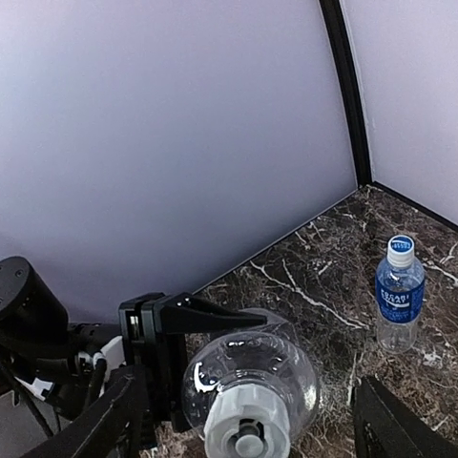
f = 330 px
sideways offset the bottle near <400, 274> vs gripper
A rough figure will do.
Answer:
right: 7 inches
From the tips of the fingers, how far forward along the approach axis is the bottle near <400, 274>? A rough figure will do.
Answer:
9 inches
Is the separation between the white cap near <251, 405> and the tool tip below 2 inches? Yes or no?
Answer:
yes
